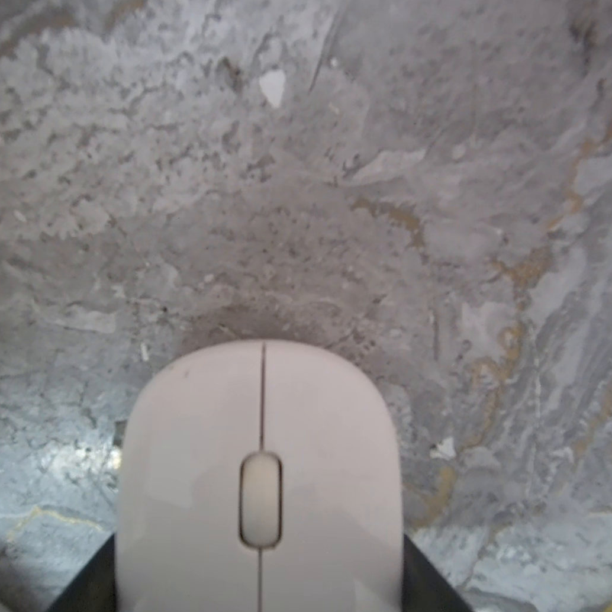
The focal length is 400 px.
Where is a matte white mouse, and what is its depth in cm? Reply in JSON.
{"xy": [258, 544], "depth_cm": 7.3}
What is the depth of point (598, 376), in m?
0.093
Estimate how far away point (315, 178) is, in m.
0.082
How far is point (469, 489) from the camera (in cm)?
10.1
